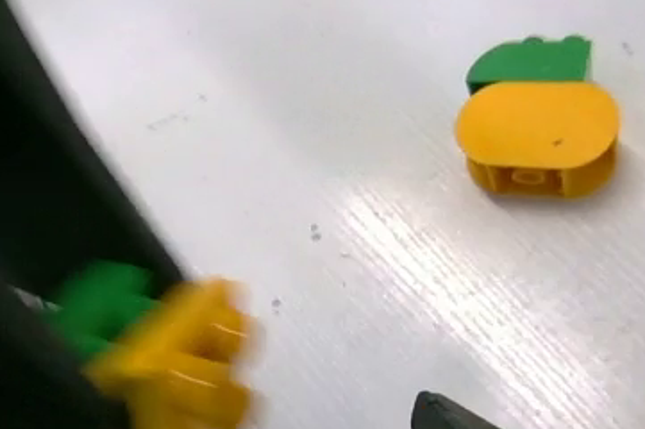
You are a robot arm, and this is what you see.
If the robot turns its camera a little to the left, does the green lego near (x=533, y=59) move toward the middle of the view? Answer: no
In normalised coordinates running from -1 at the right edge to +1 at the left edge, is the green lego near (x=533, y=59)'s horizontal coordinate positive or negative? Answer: negative
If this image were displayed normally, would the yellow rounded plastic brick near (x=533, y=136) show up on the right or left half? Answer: right
